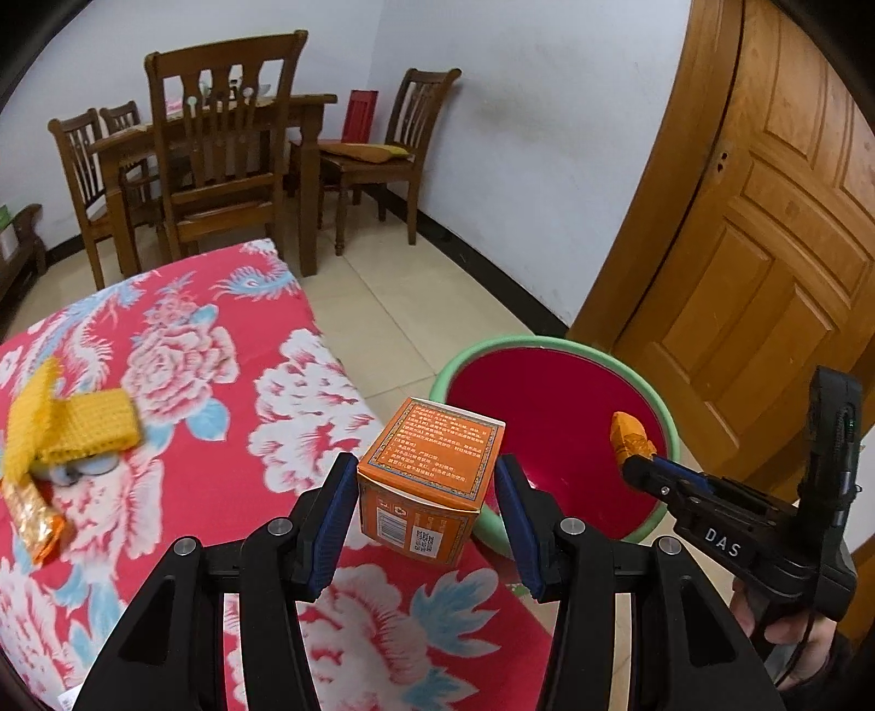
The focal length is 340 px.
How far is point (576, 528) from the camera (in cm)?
7.4
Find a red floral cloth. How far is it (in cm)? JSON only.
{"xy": [247, 408], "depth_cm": 21.0}
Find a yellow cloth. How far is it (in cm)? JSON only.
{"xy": [362, 151], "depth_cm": 124.5}
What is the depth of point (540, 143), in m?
0.953
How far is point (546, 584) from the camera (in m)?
0.062
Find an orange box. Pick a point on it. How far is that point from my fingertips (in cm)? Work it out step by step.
Where the fingertips would meet: pixel (430, 462), depth ≈ 13.1 cm
Orange box: pixel (426, 472), depth ≈ 11.0 cm
Forward = object depth − fingertip depth = 11.0 − 13.1 = -2.1 cm
Right of the fingertips ≈ -0.1 cm
Down from the fingertips ≈ -0.2 cm
Total distance = √(forward² + right² + down²) = √((-2.1)² + (-0.1)² + (-0.2)²) = 2.1 cm
